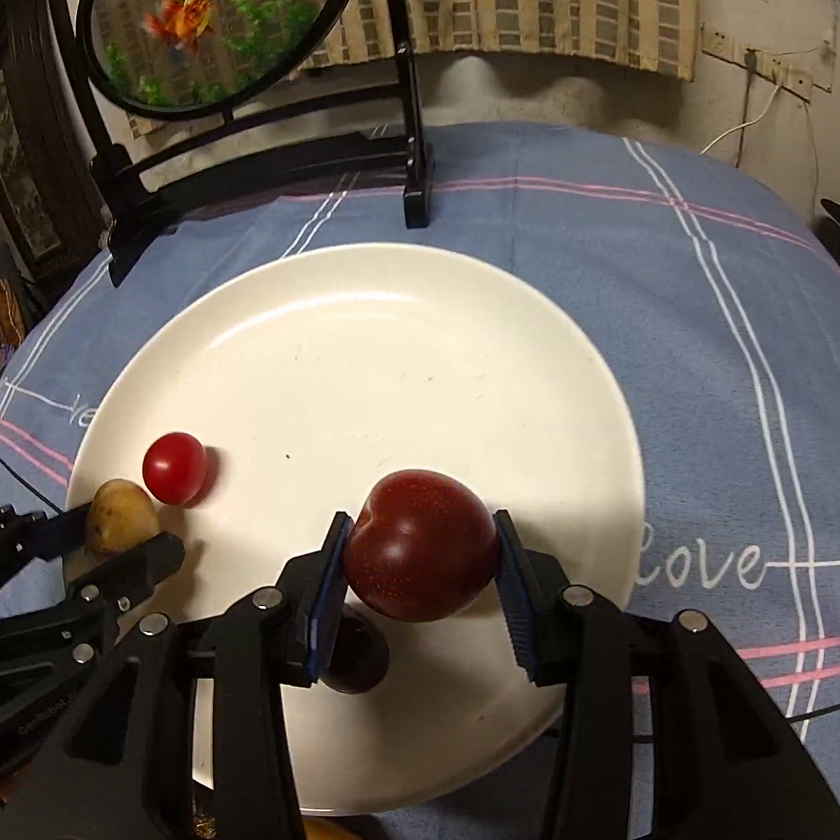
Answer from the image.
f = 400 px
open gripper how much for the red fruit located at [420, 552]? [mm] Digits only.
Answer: 38
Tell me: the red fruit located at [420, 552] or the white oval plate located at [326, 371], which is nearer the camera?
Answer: red fruit
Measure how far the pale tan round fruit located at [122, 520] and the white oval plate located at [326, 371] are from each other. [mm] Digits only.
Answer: 119
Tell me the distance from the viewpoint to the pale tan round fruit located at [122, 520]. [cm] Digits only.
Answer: 11.8
